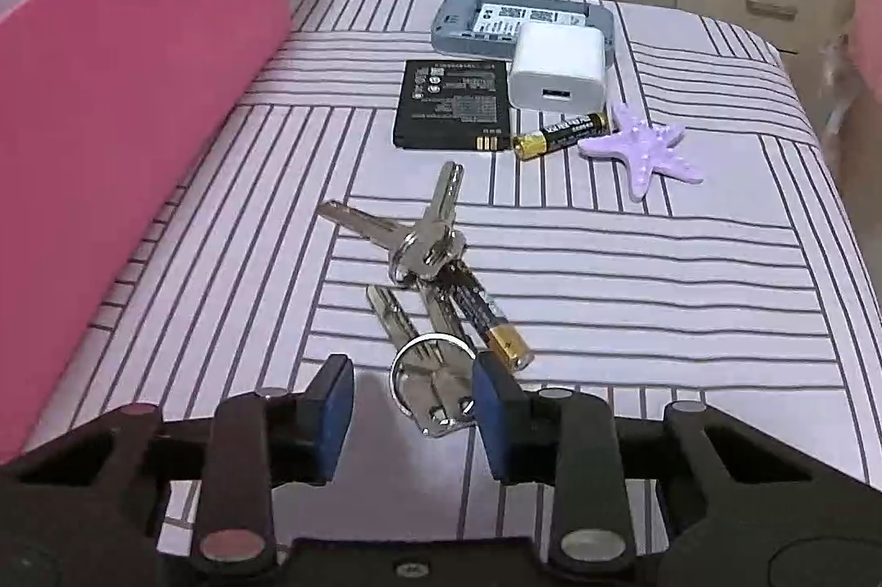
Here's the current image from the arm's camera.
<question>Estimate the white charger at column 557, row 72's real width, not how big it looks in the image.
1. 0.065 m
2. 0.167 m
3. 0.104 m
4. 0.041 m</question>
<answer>4.</answer>
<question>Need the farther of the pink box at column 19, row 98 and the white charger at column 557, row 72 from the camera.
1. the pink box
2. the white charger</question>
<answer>2.</answer>
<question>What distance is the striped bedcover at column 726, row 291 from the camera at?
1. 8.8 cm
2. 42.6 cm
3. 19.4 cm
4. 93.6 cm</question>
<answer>3.</answer>
